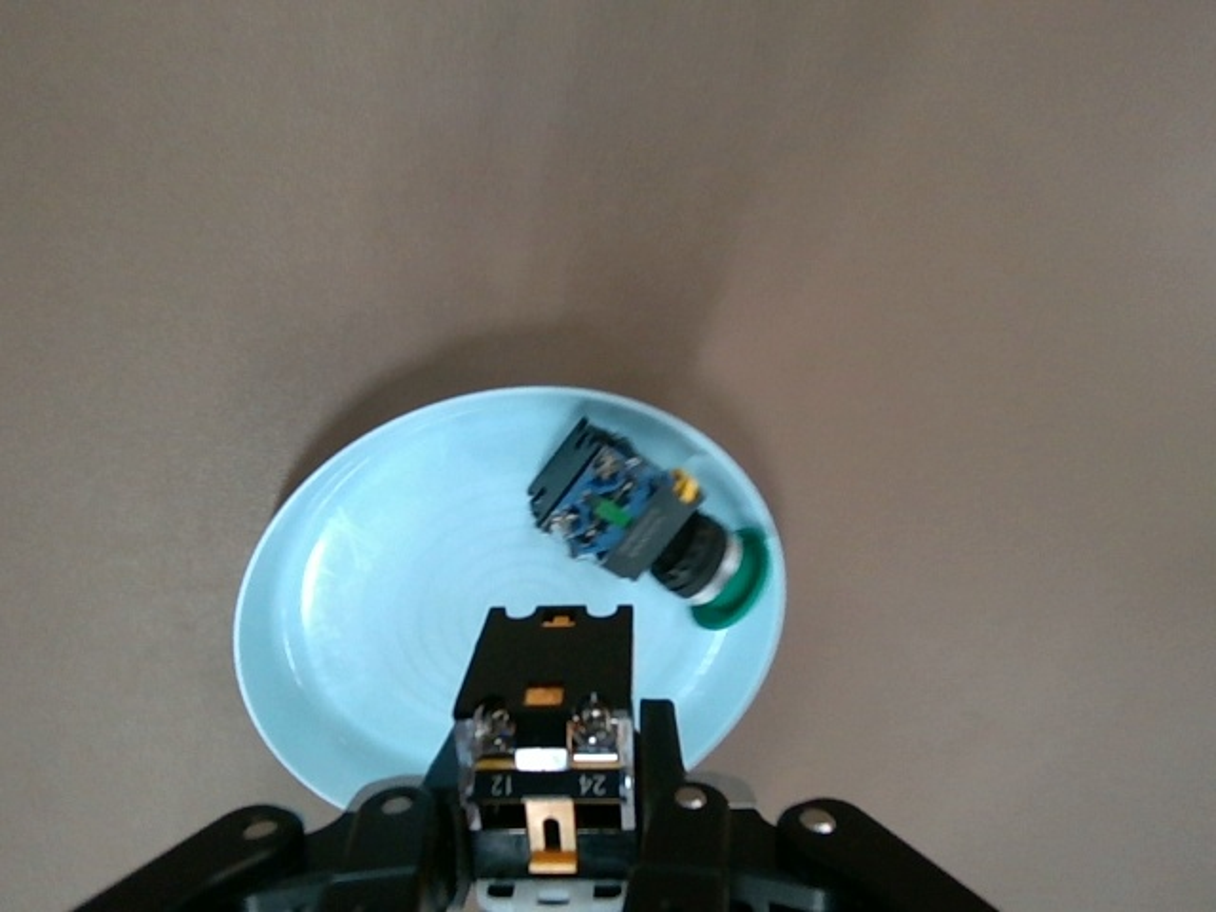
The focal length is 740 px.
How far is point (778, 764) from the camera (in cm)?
33.4
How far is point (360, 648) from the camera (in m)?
0.257
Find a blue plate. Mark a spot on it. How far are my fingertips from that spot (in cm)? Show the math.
Where the fingertips would meet: pixel (567, 742), depth ~ 16.4 cm
Blue plate: pixel (377, 570), depth ~ 24.7 cm
Forward = object depth - fingertip depth = 24.7 - 16.4 = 8.3 cm
Right of the fingertips ~ -6.9 cm
Down from the fingertips ~ -2.6 cm
Distance = sqrt(forward**2 + right**2 + down**2) = sqrt(8.3**2 + (-6.9)**2 + (-2.6)**2) = 11.1 cm
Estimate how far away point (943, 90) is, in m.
0.229
